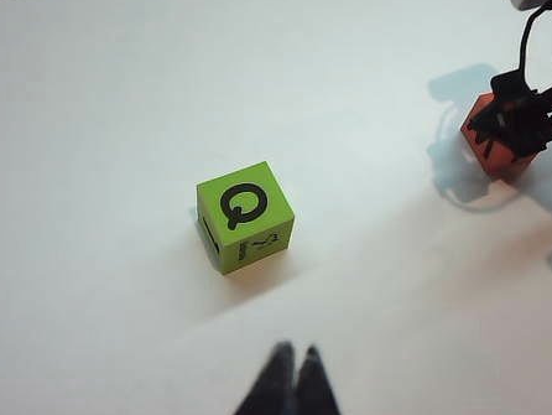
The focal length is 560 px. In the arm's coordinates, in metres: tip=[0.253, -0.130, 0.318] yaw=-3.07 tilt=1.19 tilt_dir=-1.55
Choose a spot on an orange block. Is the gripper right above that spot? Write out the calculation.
Orange block: at (491, 143)
Going straight down, the gripper lands: below the image
Error right in the image ≈ 0.162 m
Error up in the image ≈ 0.273 m
Image right, in the arm's axes = (cos(yaw), sin(yaw)) = (cos(-3.07), sin(-3.07)) = (-0.997, -0.072)
Image up, in the arm's axes = (-sin(yaw), cos(yaw)) = (0.072, -0.997)
Move = error right · image right + error up · image up = 0.162 · (-0.997, -0.072) + 0.273 · (0.072, -0.997) = (-0.142, -0.284) m
Goal = tip + move = (0.253, -0.130) + (-0.142, -0.284) = (0.111, -0.414) m
Distance to move = √((-0.142)² + (-0.284)²) = 0.318 m
Lined up (within 0.02 m)? 0.318 ≥ 0.02, so no
